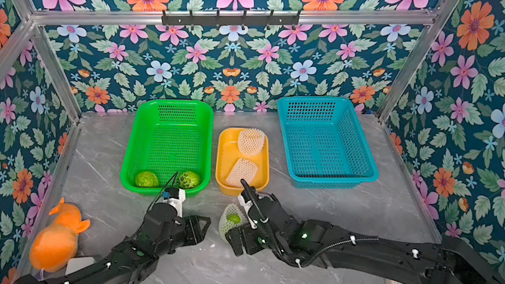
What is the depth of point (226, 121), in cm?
121.7
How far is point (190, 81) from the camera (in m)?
1.156
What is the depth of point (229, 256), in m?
0.891
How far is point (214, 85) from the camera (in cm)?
116.7
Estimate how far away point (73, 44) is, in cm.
103.3
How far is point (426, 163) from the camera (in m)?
1.035
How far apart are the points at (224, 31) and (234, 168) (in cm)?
43.3
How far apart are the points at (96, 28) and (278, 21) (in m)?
0.553
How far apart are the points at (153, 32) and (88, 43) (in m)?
0.214
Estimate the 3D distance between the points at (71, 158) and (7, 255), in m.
0.354
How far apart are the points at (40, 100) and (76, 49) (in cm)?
20.1
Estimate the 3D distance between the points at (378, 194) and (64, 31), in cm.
110.5
